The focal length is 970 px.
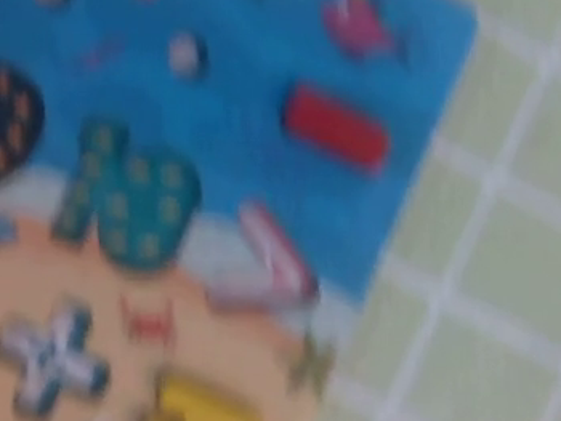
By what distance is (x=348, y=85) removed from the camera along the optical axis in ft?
1.02

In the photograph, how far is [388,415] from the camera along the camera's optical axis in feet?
1.02

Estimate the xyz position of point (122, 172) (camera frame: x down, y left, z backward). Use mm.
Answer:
(-12, 50, -305)

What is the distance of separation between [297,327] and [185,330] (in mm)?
36

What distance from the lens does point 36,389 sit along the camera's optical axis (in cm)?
29.9

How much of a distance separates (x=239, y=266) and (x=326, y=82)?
2.56 inches

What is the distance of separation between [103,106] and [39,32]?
0.03 meters

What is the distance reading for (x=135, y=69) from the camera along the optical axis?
0.31 meters

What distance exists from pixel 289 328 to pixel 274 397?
0.073 ft

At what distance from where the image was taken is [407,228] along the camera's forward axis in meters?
0.31

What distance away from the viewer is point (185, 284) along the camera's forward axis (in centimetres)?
30.4

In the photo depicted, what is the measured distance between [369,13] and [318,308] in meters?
0.10

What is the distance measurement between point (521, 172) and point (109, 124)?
0.438 feet

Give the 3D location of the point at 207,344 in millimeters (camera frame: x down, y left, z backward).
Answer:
(43, 23, -303)

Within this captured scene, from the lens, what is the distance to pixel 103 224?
30.3 centimetres

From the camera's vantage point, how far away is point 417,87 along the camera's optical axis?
1.029ft

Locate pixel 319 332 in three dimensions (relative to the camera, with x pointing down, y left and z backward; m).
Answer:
(0.039, -0.013, -0.307)

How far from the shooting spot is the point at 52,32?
30.5 centimetres
